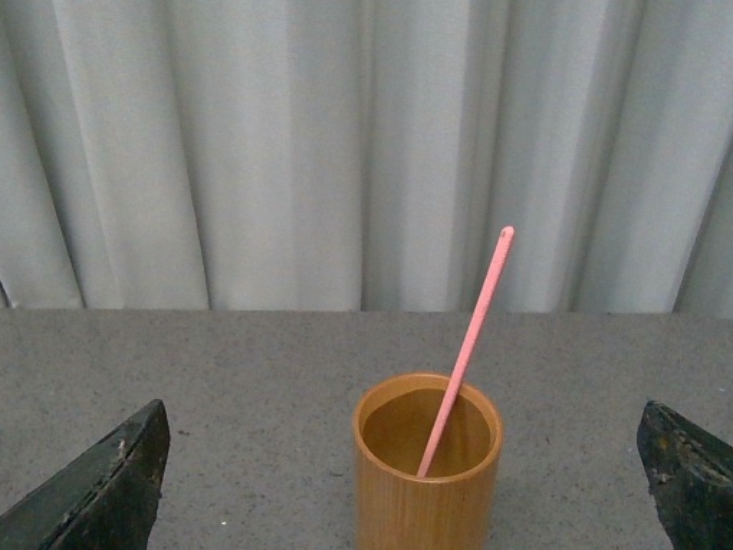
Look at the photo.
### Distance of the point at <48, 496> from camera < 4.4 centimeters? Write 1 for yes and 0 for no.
0

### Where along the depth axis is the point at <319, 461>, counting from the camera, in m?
0.448 meters or so.

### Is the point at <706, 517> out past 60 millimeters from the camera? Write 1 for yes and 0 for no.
1

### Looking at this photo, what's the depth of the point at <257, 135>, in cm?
I'd say 54.0 centimeters.

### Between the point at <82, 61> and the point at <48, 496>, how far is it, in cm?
Straight line: 50.5 centimeters.

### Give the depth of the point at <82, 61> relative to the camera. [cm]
Its depth is about 48.3 centimeters.

